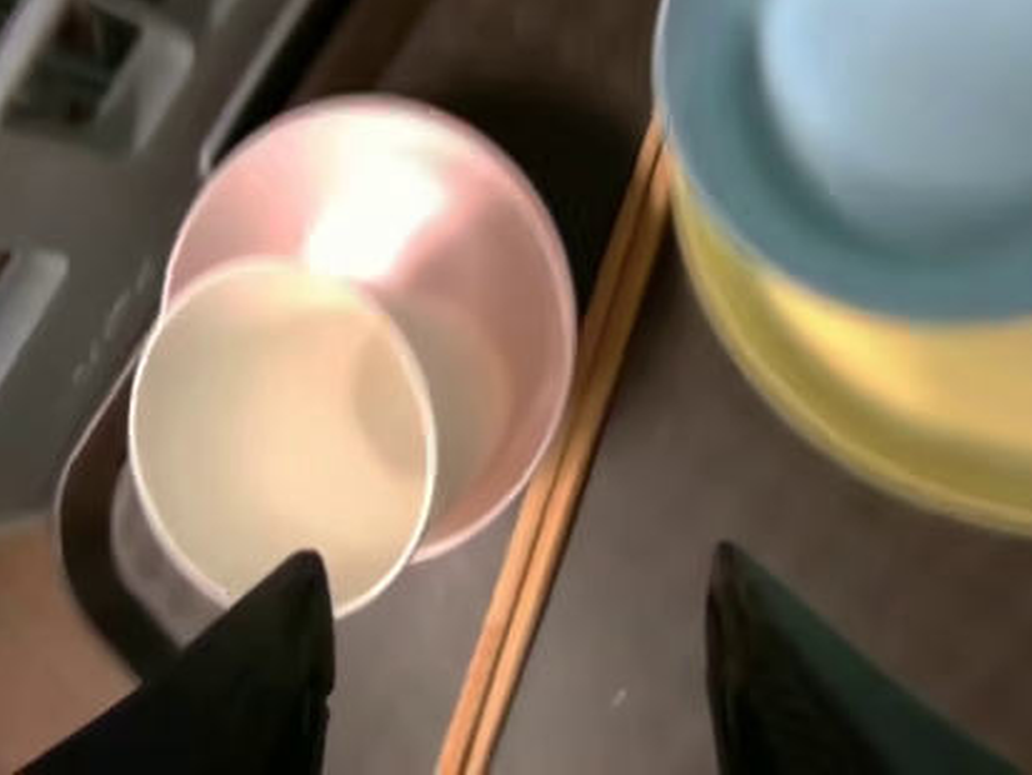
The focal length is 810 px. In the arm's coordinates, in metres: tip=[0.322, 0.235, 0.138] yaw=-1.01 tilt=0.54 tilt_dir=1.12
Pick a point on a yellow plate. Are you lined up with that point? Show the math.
Yellow plate: at (1010, 438)
Going straight down, the gripper lands at: (657, 454)
Offset right in the picture: about 0.089 m
Offset up in the picture: about 0.009 m
Picture right, in the arm's axes = (cos(yaw), sin(yaw)) = (cos(-1.01), sin(-1.01)) = (0.532, -0.847)
Picture up, in the arm's axes = (-sin(yaw), cos(yaw)) = (0.847, 0.532)
Move = offset right * picture right + offset up * picture up = 0.089 * (0.532, -0.847) + 0.009 * (0.847, 0.532) = (0.055, -0.071) m
Target = tip + move = (0.322, 0.235) + (0.055, -0.071) = (0.377, 0.164) m
Distance to move = sqrt(0.055^2 + (-0.071)^2) = 0.090 m
Lined up (within 0.02 m)? 0.090 >= 0.02, so no
